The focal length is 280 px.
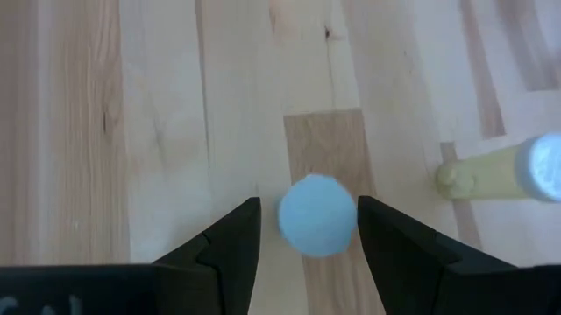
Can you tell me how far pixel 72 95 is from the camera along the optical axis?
0.512 feet

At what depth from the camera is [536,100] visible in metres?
0.18

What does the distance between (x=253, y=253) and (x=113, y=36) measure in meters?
0.15

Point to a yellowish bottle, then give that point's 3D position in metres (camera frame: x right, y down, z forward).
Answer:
(503, 171), at (0.092, 0.004, 0.117)

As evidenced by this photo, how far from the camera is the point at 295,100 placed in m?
0.17

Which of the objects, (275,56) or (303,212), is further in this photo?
(275,56)

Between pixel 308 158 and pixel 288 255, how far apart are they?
54 mm

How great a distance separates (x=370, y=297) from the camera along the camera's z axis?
150 mm

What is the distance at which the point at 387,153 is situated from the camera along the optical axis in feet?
0.54

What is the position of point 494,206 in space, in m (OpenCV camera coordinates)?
(0.123, 0.026, 0.163)

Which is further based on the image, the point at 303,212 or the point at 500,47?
the point at 500,47

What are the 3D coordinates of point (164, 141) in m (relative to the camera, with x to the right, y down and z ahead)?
(-0.065, -0.011, 0.156)

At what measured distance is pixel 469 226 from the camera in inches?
6.32

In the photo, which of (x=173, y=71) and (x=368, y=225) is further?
(x=173, y=71)

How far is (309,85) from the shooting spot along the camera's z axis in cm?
16.7

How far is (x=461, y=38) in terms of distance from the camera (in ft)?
0.59

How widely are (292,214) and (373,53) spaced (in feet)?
0.41

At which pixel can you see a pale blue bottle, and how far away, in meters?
(317, 215), 0.094 meters

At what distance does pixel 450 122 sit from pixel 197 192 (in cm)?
15.3
